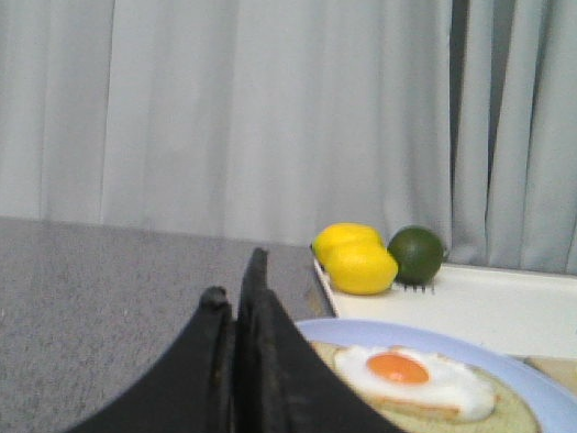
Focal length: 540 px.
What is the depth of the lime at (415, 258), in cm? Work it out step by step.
Physical span ≈ 7.2 cm
Endpoints: (415, 225), (415, 284)
Span in the image = 284 - 225 = 59 px
Depth = focal length × physical span / span in the image = 540 × 7.2 / 59 = 65.9 cm
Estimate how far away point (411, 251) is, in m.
0.646
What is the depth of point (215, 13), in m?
0.754
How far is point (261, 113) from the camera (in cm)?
77.7
